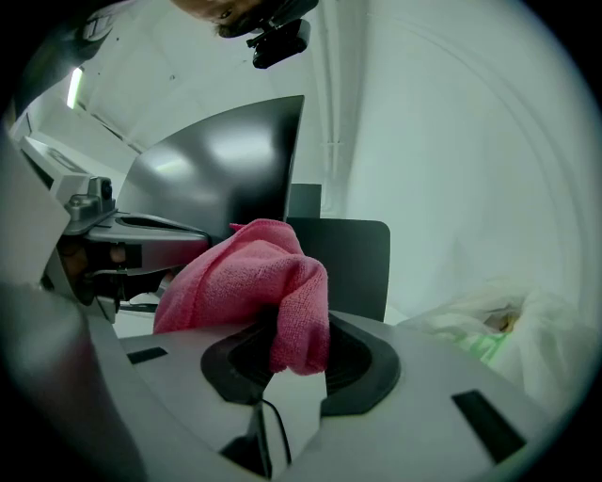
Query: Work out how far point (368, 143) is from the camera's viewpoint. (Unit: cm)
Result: ~124.8 centimeters
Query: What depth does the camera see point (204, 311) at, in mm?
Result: ~76 millimeters
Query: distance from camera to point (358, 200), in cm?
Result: ~186.8 centimeters
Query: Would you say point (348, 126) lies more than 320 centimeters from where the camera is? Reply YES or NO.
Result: NO
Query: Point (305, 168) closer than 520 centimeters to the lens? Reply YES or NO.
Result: YES
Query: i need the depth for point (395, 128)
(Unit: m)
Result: ~0.615 meters
